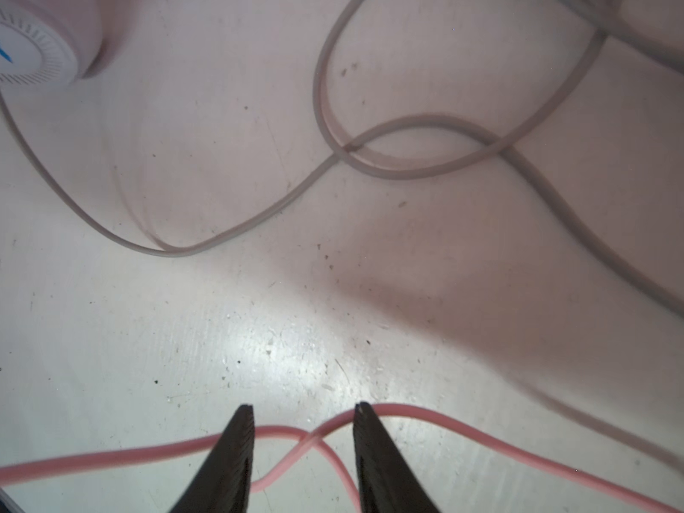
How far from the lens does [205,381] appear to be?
17.3 cm

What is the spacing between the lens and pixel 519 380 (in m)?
0.129

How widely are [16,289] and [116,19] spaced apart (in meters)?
0.232

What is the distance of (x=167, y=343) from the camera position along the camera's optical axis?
0.178 metres

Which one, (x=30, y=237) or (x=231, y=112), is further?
(x=30, y=237)

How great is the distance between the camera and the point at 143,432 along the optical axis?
192 millimetres

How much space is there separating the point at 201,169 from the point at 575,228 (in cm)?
17.6

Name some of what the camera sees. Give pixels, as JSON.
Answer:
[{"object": "pink cable", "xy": [88, 462]}, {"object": "grey cable", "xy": [310, 186]}]

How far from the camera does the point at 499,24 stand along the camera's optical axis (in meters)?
0.118

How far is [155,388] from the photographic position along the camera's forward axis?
0.607ft

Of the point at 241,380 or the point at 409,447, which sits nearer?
the point at 409,447

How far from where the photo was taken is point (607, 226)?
117 mm

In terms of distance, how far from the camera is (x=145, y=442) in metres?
0.193

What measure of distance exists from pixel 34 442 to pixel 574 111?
446mm

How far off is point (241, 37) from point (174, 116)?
0.058m

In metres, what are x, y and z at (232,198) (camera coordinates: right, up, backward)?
(-0.063, 0.030, -0.155)

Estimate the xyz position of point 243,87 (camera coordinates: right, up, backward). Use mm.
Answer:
(-53, 84, -147)

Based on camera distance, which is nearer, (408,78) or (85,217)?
(408,78)
